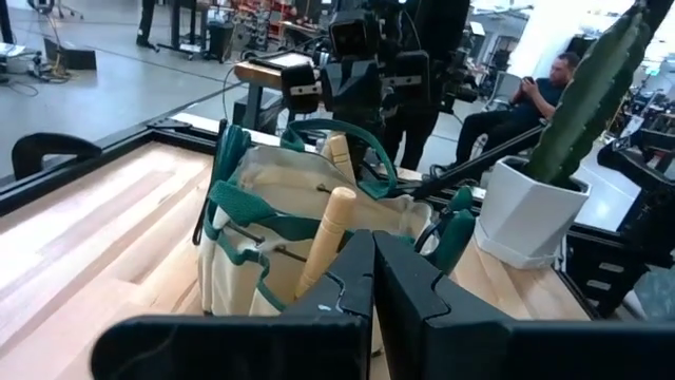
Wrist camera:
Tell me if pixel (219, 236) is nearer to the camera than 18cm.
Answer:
no
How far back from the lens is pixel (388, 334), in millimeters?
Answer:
83mm
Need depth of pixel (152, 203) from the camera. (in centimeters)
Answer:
46.1cm
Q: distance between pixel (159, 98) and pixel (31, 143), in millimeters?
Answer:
3432mm
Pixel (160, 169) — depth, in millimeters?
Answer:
548mm
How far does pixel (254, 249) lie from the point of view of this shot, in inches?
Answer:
10.8in
